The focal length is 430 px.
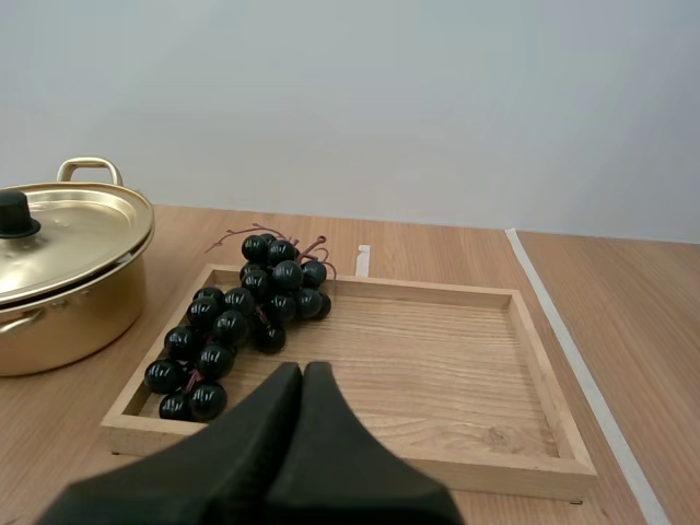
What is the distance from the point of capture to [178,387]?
0.241m

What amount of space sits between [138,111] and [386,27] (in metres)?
0.264

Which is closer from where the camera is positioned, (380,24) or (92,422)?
(92,422)

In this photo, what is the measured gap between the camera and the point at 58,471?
22.5cm

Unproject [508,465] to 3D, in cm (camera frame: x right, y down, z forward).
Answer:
(8.0, 10.2, 21.6)

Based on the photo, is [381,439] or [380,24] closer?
[381,439]

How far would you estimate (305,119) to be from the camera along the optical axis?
42.9 centimetres

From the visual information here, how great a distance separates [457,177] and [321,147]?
0.487 ft

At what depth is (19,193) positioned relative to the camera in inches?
10.97

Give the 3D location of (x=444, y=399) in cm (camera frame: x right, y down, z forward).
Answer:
(5.8, 8.4, 26.8)

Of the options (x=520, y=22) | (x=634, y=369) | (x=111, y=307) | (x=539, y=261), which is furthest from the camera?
(x=539, y=261)

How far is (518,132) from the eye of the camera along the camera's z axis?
1.379ft

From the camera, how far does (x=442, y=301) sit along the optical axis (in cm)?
34.7

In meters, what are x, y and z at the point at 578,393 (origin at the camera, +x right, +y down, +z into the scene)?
(0.154, 0.087, 0.288)

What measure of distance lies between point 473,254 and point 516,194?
0.089 m

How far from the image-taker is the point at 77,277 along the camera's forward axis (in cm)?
24.6

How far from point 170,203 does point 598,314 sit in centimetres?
46.0

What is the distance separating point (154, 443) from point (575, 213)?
0.453 metres

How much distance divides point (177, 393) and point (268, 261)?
0.377 feet

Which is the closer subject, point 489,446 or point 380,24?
point 489,446

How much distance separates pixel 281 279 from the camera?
28.5 cm

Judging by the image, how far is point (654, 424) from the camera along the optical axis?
26.9 cm

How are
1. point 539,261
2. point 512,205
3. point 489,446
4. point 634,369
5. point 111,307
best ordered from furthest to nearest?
point 512,205 → point 539,261 → point 634,369 → point 111,307 → point 489,446
